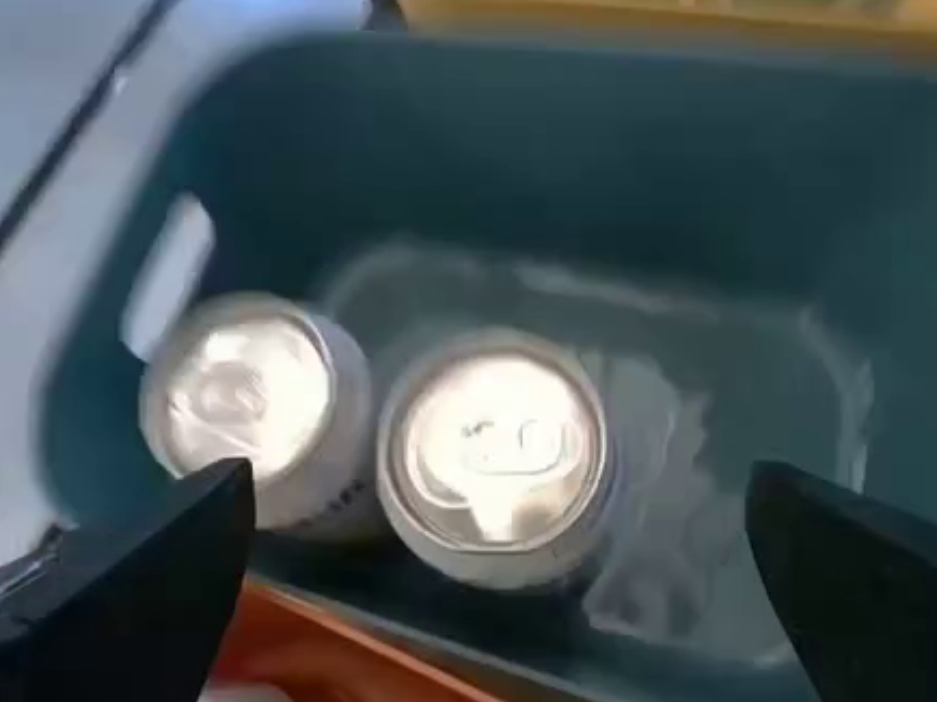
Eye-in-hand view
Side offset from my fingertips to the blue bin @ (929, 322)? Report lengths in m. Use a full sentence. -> Relative to the jaws, the side-to-side position of the blue bin @ (929, 322) is 0.164m to the right.
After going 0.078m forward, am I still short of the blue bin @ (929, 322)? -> yes
